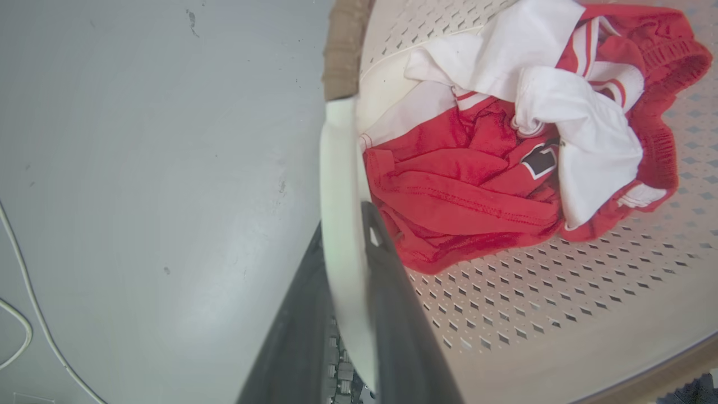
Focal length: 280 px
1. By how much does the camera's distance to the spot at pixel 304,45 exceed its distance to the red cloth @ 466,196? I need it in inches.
Approximately 8.2 in.
